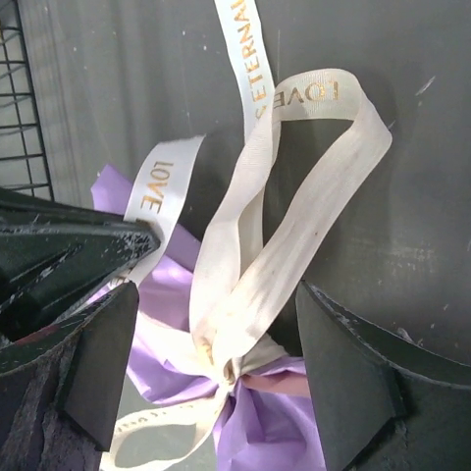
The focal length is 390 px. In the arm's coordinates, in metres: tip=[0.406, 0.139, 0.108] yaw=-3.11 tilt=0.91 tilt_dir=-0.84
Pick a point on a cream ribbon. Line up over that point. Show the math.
Cream ribbon: at (244, 280)
Going straight down, the gripper lands at: (273, 267)
Offset right in the image ≈ -0.009 m
Offset up in the image ≈ -0.006 m
Image right, in the arm's axes = (cos(yaw), sin(yaw)) = (cos(-3.11), sin(-3.11)) = (-1.000, -0.032)
Image up, in the arm's axes = (-sin(yaw), cos(yaw)) = (0.032, -1.000)
Move = offset right * image right + offset up * image up = -0.009 * (-1.000, -0.032) + (-0.006) * (0.032, -1.000) = (0.009, 0.006) m
Goal = tip + move = (0.406, 0.139) + (0.009, 0.006) = (0.415, 0.145) m
Distance to move = sqrt(0.009^2 + 0.006^2) = 0.011 m
Lined up before the move (within 0.02 m)? 0.011 < 0.02, so yes
